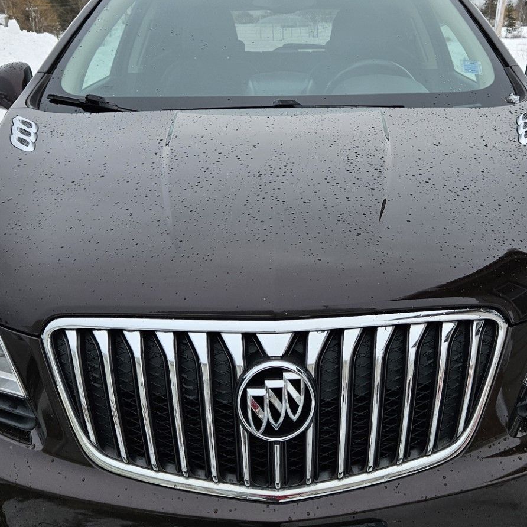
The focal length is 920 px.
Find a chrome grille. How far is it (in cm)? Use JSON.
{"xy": [207, 362], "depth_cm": 148.8}
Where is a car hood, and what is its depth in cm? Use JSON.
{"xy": [273, 215], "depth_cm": 169.1}
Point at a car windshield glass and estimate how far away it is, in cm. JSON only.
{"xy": [282, 41], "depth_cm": 280.9}
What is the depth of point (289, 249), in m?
1.592
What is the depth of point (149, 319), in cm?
149.9
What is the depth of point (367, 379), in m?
1.503
